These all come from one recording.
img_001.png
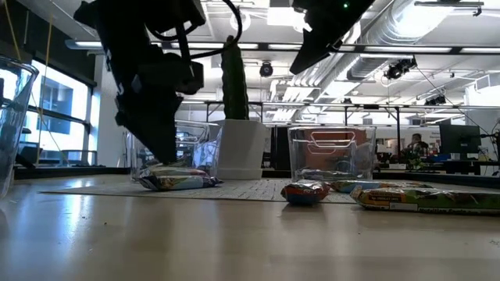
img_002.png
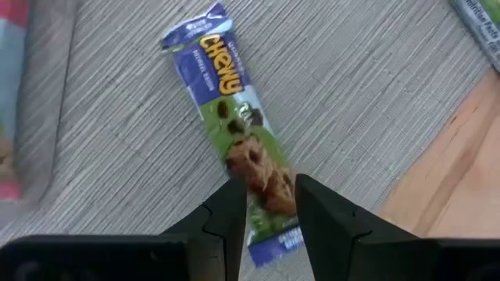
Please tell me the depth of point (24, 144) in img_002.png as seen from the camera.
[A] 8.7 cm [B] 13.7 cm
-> [B]
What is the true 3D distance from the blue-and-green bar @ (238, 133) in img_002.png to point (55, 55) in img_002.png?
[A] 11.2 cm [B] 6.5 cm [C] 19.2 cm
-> [A]
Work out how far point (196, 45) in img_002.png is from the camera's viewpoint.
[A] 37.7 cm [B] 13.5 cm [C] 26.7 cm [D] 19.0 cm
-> [B]
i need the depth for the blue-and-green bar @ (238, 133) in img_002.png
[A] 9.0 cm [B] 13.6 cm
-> [B]
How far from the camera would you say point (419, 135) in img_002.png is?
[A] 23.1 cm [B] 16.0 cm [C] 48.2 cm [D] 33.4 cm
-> [B]
